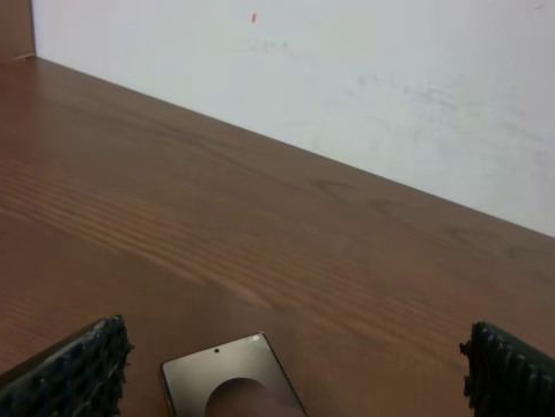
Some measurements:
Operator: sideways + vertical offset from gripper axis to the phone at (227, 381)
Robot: 5.0 cm to the left and 13.4 cm down
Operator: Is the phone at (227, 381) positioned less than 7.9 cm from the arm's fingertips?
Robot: no
